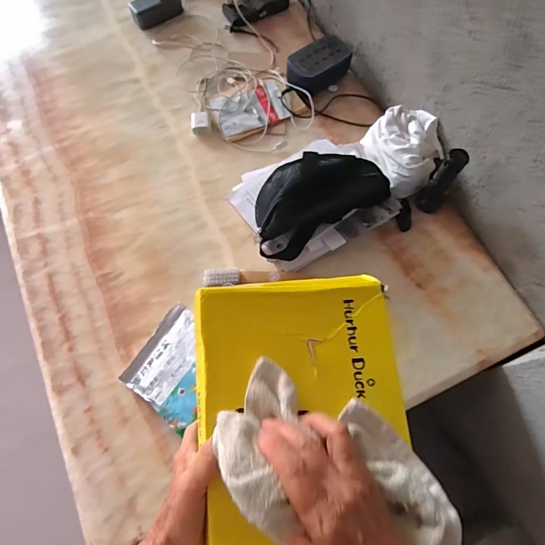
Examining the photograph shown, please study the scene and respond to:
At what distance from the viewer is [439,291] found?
0.766 metres

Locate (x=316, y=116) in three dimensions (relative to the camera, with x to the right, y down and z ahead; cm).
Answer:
(10.4, -37.3, 94.2)

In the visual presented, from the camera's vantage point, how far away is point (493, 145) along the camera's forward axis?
2.311ft

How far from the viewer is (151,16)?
40.04 inches

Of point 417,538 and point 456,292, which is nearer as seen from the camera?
point 417,538

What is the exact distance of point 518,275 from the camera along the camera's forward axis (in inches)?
29.97

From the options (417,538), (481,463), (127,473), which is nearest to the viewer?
(417,538)

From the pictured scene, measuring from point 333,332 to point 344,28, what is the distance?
0.906 m

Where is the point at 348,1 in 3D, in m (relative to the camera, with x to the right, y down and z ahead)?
(0.180, -0.643, 0.937)

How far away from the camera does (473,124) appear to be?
0.730 metres

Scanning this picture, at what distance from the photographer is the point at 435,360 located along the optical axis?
2.386 feet

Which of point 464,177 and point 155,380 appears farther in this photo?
point 464,177

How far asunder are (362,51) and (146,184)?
24.00 inches

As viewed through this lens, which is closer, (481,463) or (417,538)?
(417,538)

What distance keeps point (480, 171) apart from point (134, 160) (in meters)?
0.746

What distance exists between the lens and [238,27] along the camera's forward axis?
1029 mm

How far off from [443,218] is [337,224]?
9.96 inches

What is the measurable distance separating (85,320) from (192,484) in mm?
542

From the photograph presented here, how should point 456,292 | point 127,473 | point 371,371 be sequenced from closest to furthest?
point 371,371, point 127,473, point 456,292

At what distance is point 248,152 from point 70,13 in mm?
682

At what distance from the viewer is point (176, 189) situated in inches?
33.67

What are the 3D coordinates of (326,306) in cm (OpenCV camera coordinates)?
(5.3, 3.3, 38.4)

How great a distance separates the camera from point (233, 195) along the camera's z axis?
2.689ft
